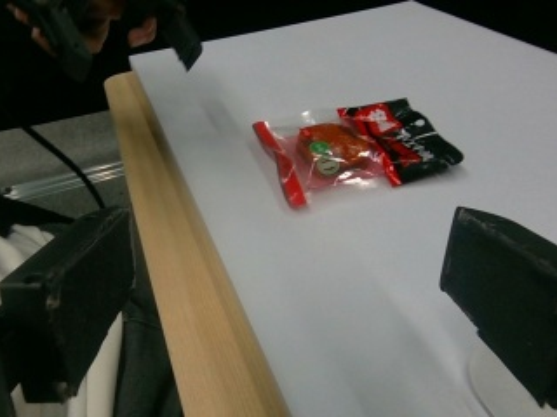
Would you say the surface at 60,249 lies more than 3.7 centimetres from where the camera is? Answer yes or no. Yes
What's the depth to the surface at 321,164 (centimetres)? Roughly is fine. 32 centimetres
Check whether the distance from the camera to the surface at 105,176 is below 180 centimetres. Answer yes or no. Yes
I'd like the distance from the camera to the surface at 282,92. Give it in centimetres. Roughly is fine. 45 centimetres
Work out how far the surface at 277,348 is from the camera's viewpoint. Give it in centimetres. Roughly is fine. 22 centimetres
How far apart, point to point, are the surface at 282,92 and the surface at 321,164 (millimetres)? 170 millimetres
